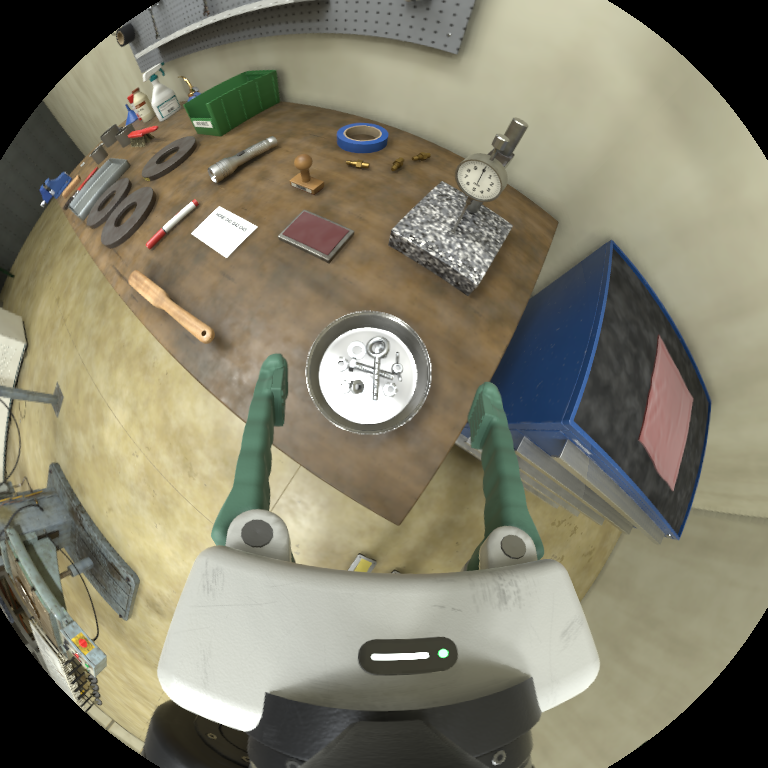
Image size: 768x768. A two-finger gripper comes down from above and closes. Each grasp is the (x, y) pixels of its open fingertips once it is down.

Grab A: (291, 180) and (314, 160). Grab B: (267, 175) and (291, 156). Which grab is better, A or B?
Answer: A

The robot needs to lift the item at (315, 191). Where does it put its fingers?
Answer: [[289, 171], [318, 164]]

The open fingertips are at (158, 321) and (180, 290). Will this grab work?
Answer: Yes

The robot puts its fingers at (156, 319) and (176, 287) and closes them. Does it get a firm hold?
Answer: Yes

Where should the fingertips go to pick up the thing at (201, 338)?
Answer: [[163, 319], [179, 294]]

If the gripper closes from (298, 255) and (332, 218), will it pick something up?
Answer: Yes

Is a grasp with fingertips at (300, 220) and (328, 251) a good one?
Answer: No

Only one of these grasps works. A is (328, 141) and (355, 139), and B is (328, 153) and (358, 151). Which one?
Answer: A

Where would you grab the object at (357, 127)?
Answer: [[367, 138], [395, 136]]

